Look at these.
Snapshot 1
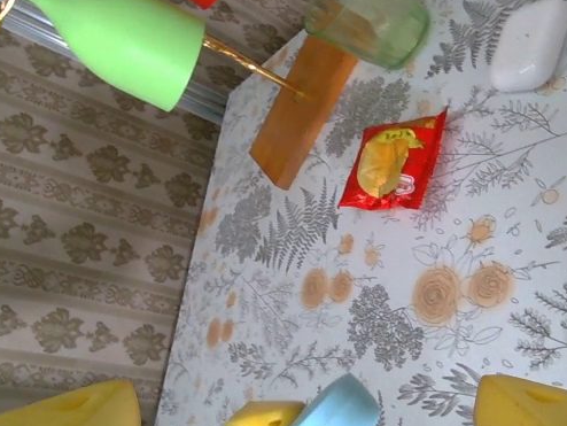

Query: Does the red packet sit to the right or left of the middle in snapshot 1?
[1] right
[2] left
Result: 1
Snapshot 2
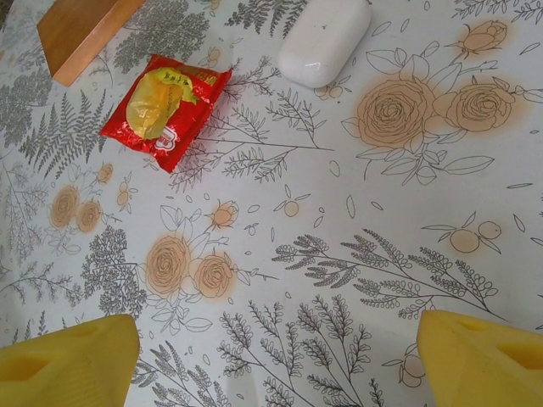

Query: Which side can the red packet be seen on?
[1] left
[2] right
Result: 1
